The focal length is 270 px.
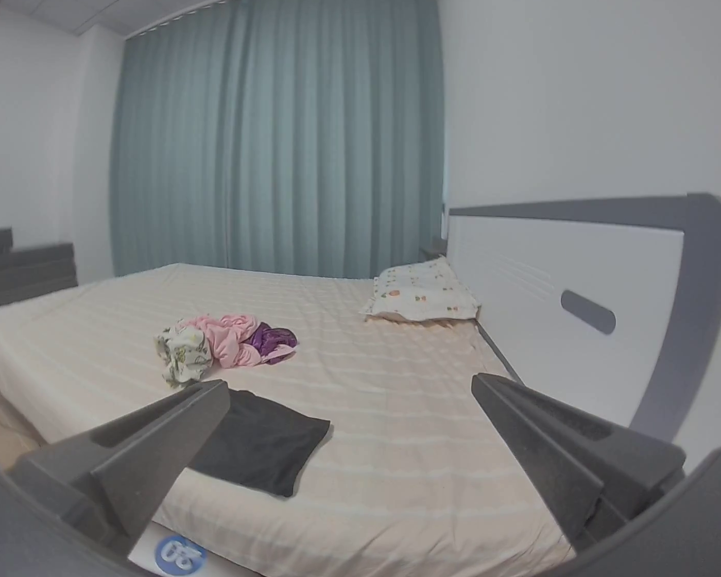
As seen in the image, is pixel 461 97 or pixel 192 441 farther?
pixel 461 97

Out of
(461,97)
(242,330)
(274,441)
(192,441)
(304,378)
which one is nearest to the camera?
(192,441)

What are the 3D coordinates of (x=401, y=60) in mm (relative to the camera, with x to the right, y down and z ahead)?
(331, -1645, 1524)

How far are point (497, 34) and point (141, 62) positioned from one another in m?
3.289

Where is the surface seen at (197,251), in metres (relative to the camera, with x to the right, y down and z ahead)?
(-1.435, -0.297, 2.093)

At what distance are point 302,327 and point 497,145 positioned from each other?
0.935m

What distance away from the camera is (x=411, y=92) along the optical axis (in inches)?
62.86

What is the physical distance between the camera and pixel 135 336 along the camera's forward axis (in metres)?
0.726

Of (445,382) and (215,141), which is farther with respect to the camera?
(215,141)

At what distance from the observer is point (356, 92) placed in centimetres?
162.7

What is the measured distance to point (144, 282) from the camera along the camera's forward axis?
1.275m

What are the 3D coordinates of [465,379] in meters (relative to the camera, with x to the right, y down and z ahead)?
(0.276, 0.243, 0.677)

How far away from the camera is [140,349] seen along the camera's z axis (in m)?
0.664

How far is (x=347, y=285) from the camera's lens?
4.954ft

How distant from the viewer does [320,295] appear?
132.0cm

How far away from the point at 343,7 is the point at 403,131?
1195 mm

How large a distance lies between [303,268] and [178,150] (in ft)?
5.200

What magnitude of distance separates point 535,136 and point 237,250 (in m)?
2.110

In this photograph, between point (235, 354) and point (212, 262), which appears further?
point (212, 262)

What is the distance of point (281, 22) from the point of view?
57.92 inches

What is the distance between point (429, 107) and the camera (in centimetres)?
162.1

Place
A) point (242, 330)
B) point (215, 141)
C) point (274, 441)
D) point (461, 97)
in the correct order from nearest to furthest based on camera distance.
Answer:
point (274, 441) < point (242, 330) < point (461, 97) < point (215, 141)

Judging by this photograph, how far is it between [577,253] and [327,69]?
2058mm
